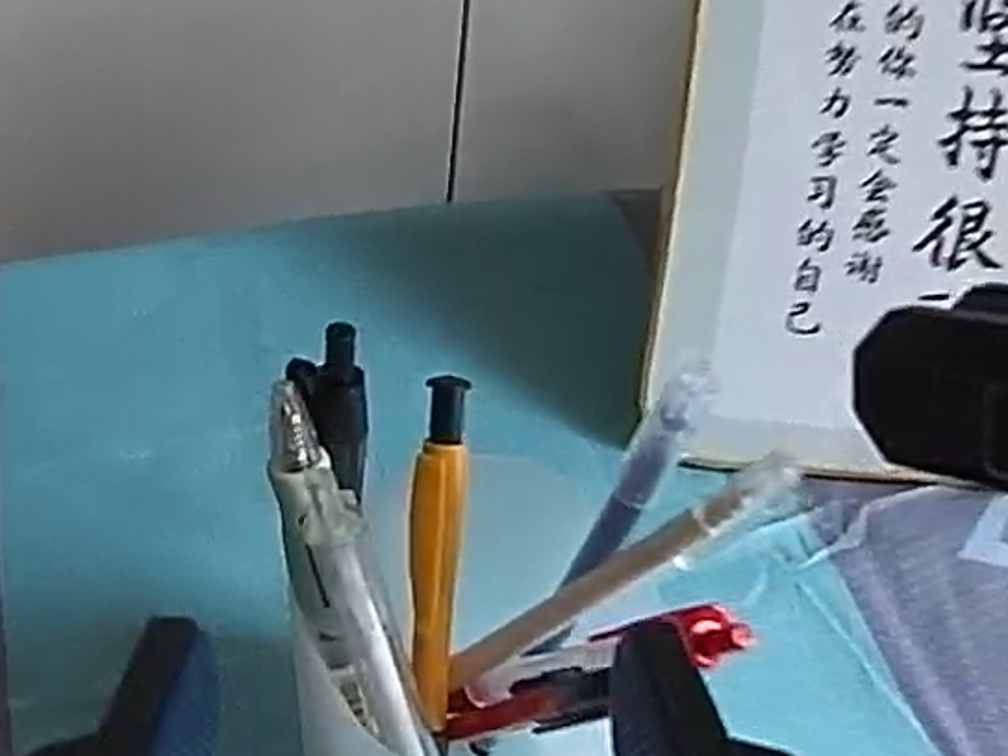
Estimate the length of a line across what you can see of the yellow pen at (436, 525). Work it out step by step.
Real span ≈ 6.8 cm
Endpoints: (422, 713), (447, 379)
Apparent span = √((447 − 422)² + (713 − 379)²) = 335 px
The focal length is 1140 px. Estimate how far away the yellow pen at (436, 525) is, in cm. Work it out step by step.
Distance from the camera = focal length × real span ÷ apparent span = 1140 × 6.8 ÷ 335 = 23.1 cm
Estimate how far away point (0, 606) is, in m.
0.315
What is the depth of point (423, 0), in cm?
61.4
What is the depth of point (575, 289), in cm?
43.1
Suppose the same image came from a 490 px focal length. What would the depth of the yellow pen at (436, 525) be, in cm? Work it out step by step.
Distance from the camera = focal length × real span ÷ apparent span = 490 × 6.8 ÷ 335 = 9.9 cm
